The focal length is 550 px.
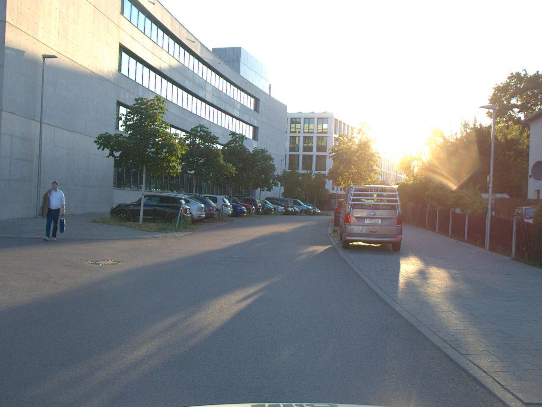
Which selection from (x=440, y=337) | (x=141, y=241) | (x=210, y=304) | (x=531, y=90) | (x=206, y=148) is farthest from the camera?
(x=531, y=90)

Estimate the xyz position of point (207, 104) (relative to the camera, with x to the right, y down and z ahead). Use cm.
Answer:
(-636, -945, 5496)

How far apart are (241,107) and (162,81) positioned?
21.8 meters

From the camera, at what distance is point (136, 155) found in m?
23.5

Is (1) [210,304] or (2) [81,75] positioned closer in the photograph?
(1) [210,304]

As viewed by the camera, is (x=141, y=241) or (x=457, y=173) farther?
(x=457, y=173)

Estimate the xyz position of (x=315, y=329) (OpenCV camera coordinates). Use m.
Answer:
(0.54, 1.44, 6.60)

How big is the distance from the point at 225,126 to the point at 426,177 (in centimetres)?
2897

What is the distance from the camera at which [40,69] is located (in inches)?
987

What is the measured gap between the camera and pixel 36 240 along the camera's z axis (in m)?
17.2

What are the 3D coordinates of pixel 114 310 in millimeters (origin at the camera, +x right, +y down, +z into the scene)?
(-2129, 1390, 7428)

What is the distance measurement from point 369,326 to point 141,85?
3413 centimetres

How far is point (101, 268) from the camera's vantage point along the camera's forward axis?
11664 mm

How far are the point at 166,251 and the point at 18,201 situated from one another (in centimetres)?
1190

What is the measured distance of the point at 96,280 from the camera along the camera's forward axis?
1002 centimetres

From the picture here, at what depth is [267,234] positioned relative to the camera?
22.9m

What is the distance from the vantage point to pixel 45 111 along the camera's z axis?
25.7 metres

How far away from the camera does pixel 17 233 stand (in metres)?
18.9

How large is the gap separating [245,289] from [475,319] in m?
3.81

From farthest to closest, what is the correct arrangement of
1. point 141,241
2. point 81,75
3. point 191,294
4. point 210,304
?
point 81,75 → point 141,241 → point 191,294 → point 210,304

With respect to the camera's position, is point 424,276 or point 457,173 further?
point 457,173

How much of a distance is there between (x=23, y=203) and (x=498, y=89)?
46200 millimetres

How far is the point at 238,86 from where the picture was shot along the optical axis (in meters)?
62.7
